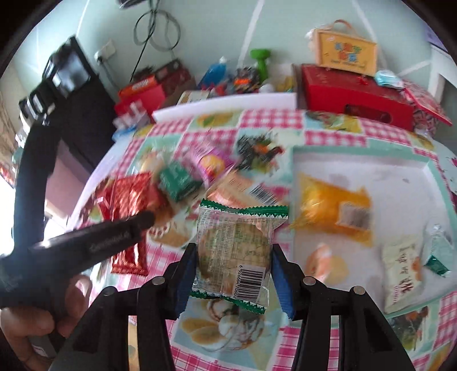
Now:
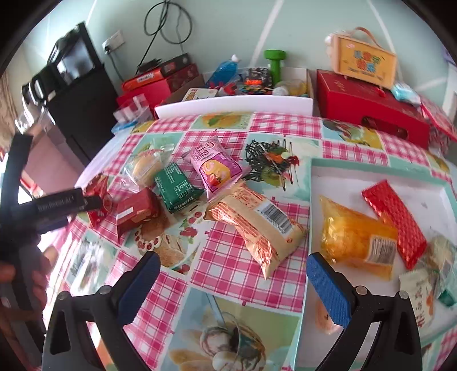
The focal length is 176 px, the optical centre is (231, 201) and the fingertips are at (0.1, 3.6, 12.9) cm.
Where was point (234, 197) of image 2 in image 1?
[227, 183]
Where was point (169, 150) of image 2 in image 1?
[170, 150]
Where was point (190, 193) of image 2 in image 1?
[191, 185]
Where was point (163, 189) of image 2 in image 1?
[168, 184]
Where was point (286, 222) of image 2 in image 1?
[271, 199]
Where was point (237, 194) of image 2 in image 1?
[230, 180]
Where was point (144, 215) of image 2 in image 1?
[152, 207]
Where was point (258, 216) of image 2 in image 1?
[247, 196]
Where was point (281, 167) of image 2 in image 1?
[269, 157]
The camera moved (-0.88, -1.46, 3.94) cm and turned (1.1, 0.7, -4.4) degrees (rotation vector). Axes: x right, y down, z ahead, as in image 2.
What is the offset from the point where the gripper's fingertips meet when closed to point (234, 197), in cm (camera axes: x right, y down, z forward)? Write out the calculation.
Match in image 1: (227, 183)
Lens distortion: small
Without the rotation = (227, 183) rotated by (-1.1, -0.7, 4.4) degrees = (226, 186)
Parallax in y = 186 - 197 = -11 px
Pixels from centre = 186 - 201 = -15 px
Depth = (focal length * move down - pixels from centre * move ahead) / parallax = (176 * (-1.46) - (-15) * 3.94) / (-11) = (-256.96 - (-59.1)) / (-11) = -197.86 / (-11) = 18.0 cm
Right of the camera = (x - centre x) * depth / focal length = (234 - 231) * 18.0 / 176 = 0.3 cm
Down from the camera = (y - centre y) * depth / focal length = (197 - 201) * 18.0 / 176 = -0.4 cm
From the fingertips = (right, down, depth) - fingertips = (0.3, -0.4, 18.0) - (0.1, 3.6, 12.9) = (0.2, -4.0, 5.1) cm
Between the fingers? no
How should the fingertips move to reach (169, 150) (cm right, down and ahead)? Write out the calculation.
Match in image 1: (170, 150)
Lens distortion: small
Without the rotation = (170, 150) rotated by (-1.1, -0.7, 4.4) degrees = (172, 149)
Parallax in x = 172 - 169 = 3 px, too small to triangulate
Depth ~ 30.9 cm
Right of the camera ~ -11.8 cm
Down from the camera ~ -9.6 cm
From the fingertips = (right, down, depth) - fingertips = (-11.8, -9.6, 30.9) - (0.1, 3.6, 12.9) = (-11.9, -13.2, 18.0) cm
Between the fingers? no
